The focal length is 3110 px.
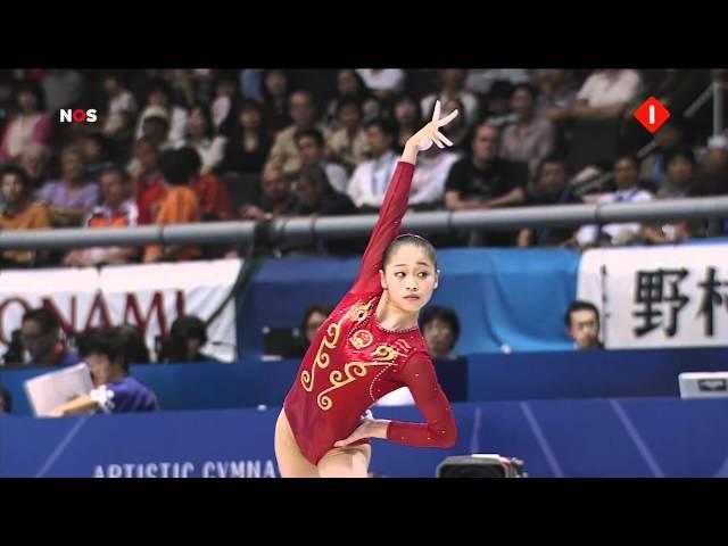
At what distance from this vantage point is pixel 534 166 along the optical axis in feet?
64.3

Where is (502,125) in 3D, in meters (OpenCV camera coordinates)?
(0.90, -0.96, 20.23)

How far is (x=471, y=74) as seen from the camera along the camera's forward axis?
21.2m

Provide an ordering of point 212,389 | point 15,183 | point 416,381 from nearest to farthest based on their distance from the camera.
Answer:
1. point 416,381
2. point 212,389
3. point 15,183

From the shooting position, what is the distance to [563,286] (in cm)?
1781

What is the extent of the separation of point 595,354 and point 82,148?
6181mm

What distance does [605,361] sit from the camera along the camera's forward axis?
15781mm

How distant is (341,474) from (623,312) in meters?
5.91

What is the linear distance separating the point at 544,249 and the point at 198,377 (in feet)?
7.59

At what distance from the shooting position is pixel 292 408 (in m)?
11.9

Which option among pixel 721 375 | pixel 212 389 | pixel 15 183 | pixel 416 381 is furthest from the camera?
pixel 15 183

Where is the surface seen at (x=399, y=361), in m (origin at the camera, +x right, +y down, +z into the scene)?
(0.13, 0.33, 11.49)

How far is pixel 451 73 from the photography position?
68.6ft

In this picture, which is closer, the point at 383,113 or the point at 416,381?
the point at 416,381

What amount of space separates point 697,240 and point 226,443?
314 cm

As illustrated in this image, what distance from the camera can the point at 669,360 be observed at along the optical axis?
621 inches

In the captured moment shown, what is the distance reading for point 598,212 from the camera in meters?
17.2

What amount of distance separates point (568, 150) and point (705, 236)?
2307 millimetres

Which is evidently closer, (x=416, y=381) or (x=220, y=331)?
(x=416, y=381)

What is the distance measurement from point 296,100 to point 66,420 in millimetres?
6277

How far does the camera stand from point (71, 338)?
62.2 feet

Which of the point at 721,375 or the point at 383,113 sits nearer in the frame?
the point at 721,375

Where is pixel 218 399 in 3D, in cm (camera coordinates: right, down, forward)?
(-79, 69, 1705)
